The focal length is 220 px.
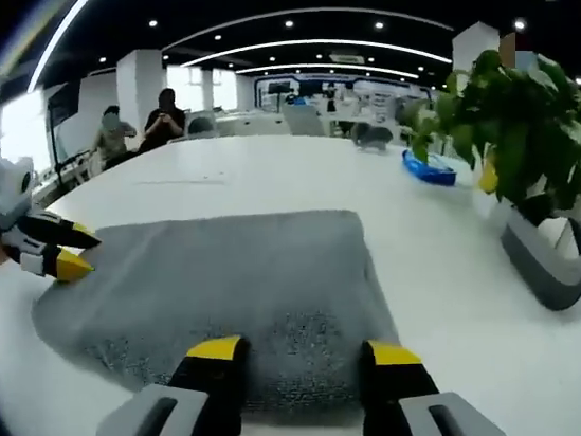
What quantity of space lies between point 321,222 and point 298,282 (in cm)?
5.5

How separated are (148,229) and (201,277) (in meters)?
0.083

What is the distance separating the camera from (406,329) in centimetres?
12.4

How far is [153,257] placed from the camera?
143 mm

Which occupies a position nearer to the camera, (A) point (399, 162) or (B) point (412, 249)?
(B) point (412, 249)

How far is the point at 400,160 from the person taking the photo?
57.8cm

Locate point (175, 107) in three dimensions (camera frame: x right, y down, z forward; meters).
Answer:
(-1.185, -1.156, 1.882)

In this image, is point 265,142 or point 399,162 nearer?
point 399,162

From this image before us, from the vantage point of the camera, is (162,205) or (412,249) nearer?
(412,249)

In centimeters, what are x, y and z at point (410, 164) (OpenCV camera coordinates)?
(27.8, -13.0, 46.2)

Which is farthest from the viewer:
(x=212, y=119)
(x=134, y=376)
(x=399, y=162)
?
(x=212, y=119)

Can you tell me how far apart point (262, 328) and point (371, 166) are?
1.557 feet

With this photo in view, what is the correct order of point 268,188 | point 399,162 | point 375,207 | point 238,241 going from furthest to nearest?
point 399,162 → point 268,188 → point 375,207 → point 238,241

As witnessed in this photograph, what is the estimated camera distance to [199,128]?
89.91 inches

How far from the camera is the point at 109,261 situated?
5.50 inches

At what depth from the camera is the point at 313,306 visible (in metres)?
0.112

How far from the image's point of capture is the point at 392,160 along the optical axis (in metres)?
0.570

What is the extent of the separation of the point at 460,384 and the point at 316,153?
586mm

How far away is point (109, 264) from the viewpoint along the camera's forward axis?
0.453 ft

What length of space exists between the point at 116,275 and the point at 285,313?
0.133 metres

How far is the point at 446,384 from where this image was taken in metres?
0.081

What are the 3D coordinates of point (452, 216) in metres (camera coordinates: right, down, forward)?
(0.243, -0.007, 0.274)

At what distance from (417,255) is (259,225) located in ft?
0.513
